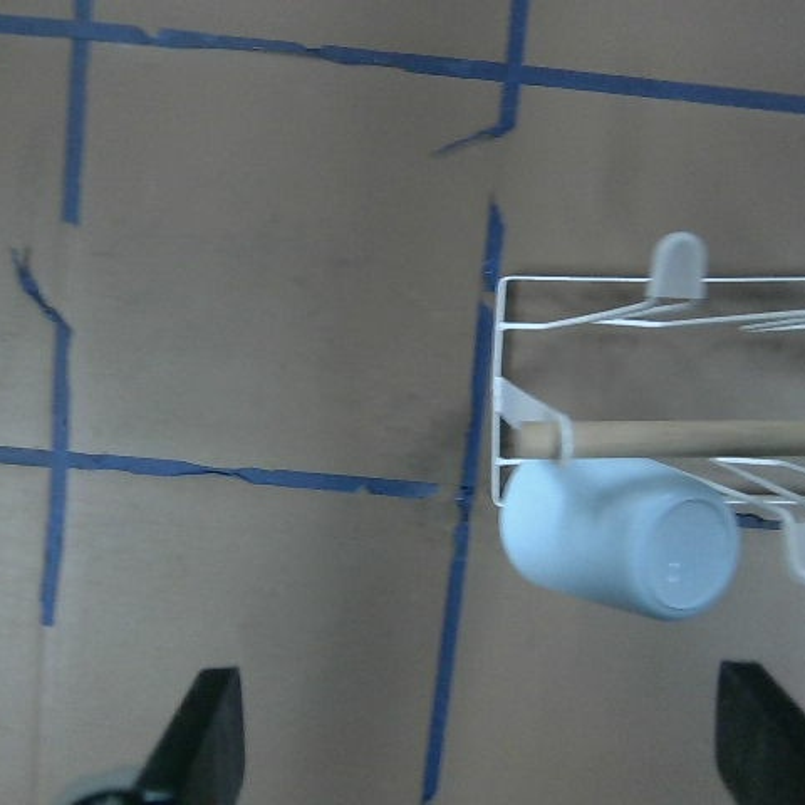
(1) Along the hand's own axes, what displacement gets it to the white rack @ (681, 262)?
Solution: Right by 3.4 inches / up by 3.9 inches / forward by 5.5 inches
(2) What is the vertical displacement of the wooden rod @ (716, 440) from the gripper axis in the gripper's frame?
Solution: Up by 1.3 inches
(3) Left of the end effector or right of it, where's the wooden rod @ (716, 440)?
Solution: Right
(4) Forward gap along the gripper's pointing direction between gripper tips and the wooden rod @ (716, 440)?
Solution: 4.7 inches
